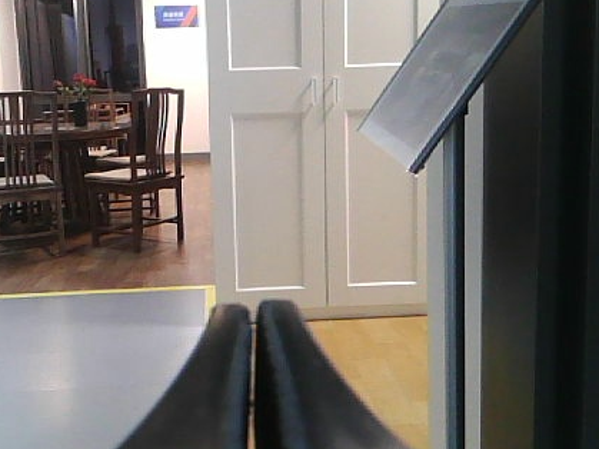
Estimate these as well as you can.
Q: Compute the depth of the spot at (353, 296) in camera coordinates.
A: Its depth is about 3.01m.
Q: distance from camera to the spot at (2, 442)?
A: About 2.10m.
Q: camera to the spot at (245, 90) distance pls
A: 2.80m or so.
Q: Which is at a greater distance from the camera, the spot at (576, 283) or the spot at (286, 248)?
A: I think the spot at (286, 248).
